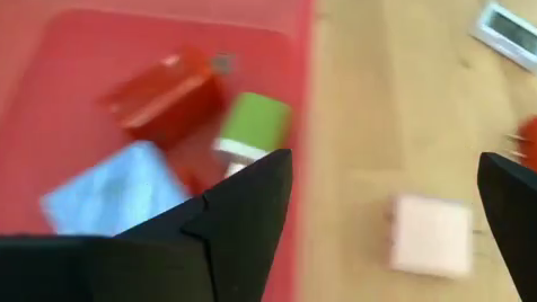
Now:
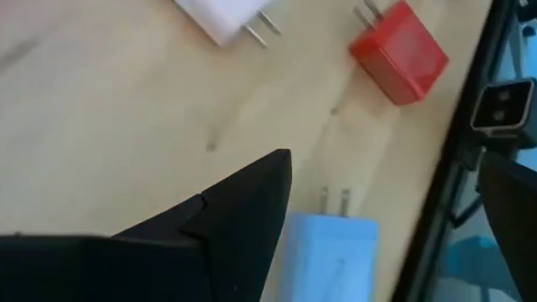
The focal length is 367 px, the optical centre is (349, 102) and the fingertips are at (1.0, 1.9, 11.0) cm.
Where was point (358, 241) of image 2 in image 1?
out of view
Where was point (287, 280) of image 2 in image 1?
out of view
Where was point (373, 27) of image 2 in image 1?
[527, 157]
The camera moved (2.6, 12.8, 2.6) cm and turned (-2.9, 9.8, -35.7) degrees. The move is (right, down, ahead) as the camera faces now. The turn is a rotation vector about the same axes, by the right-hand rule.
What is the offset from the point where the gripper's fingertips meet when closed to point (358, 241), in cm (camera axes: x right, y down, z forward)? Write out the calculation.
In image 1: out of view, so can't triangulate
Estimated depth ≈ 19.2 cm
Right of the camera = (x − centre x) × depth / focal length = (358 − 349) × 19.2 / 367 = 0.5 cm
Down from the camera = (y − centre y) × depth / focal length = (241 − 102) × 19.2 / 367 = 7.3 cm
Offset = (right, down, depth) − fingertips = (0.5, 7.3, 19.2) − (1.0, 1.9, 11.0) = (-0.5, 5.4, 8.2) cm
If I closed now, would that point be between the fingertips? no
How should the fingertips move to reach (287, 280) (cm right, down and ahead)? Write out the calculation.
In image 1: out of view, so can't triangulate
Estimated depth ≈ 18.1 cm
Right of the camera = (x − centre x) × depth / focal length = (287 − 349) × 18.1 / 367 = -3.1 cm
Down from the camera = (y − centre y) × depth / focal length = (280 − 102) × 18.1 / 367 = 8.8 cm
Offset = (right, down, depth) − fingertips = (-3.1, 8.8, 18.1) − (1.0, 1.9, 11.0) = (-4.1, 6.9, 7.1) cm
If I closed now, would that point be between the fingertips? no
